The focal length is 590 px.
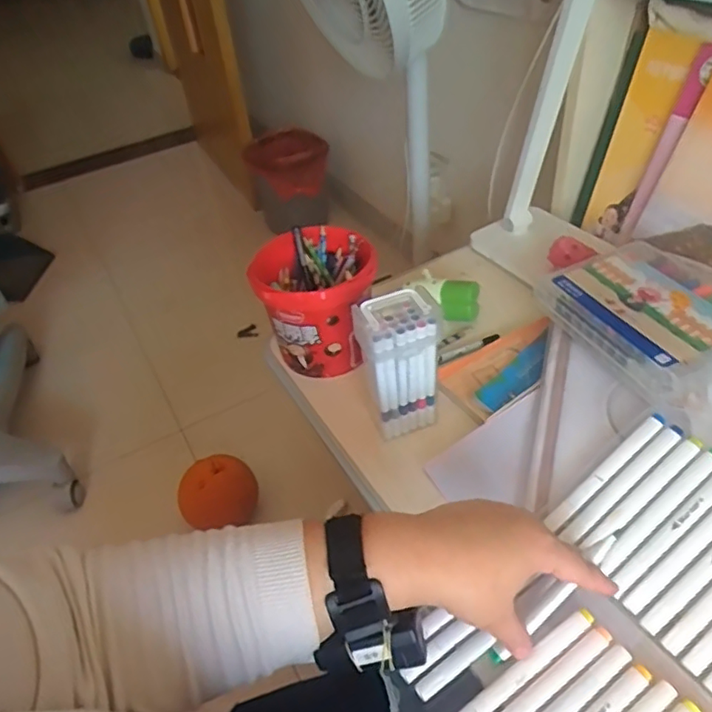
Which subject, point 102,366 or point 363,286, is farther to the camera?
point 102,366

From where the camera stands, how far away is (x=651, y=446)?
0.481 m

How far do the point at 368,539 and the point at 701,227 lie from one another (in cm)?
54.7

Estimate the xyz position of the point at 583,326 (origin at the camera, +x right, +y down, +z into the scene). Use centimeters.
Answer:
(21.8, -2.8, 56.6)

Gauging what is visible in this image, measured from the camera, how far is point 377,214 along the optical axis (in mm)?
2044

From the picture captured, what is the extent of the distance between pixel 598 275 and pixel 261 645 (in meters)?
0.460

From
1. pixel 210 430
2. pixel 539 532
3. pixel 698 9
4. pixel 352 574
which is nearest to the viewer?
pixel 352 574

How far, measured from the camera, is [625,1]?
25.77 inches

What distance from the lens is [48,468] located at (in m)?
1.254

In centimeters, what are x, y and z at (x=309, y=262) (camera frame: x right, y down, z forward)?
(-5.5, -10.9, 68.9)

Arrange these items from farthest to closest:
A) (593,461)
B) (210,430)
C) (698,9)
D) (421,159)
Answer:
(210,430), (421,159), (698,9), (593,461)

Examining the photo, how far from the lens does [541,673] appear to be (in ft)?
1.341

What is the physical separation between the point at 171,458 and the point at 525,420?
112.3cm

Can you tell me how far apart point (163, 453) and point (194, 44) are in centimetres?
109.8

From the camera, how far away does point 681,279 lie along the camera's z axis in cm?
57.6

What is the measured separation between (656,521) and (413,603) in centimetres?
21.8

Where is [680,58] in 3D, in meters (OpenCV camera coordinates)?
(0.357, -0.327, 0.647)

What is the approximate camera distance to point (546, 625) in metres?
0.427

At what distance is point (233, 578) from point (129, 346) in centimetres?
145.1

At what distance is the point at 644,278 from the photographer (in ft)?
1.897

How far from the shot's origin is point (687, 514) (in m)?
0.446

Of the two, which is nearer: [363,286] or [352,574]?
[352,574]

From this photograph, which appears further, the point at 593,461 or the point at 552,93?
the point at 552,93
